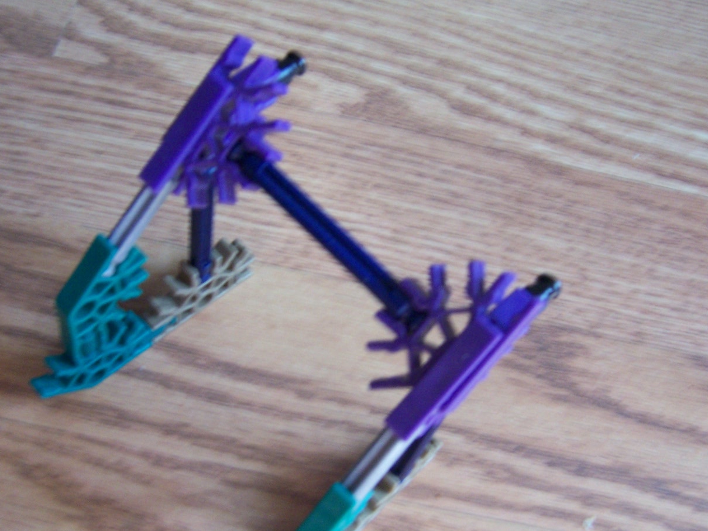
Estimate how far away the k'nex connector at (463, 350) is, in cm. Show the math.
Opposite edges: (543, 274), (406, 440)
True size: about 4.3 cm
Size in the image = sqrt((543 - 406)^2 + (440 - 274)^2) = 215 px
Focal length: about 860 px
Distance from the camera = focal length * true size / size in the image = 860 * 4.3 / 215 = 17.2 cm
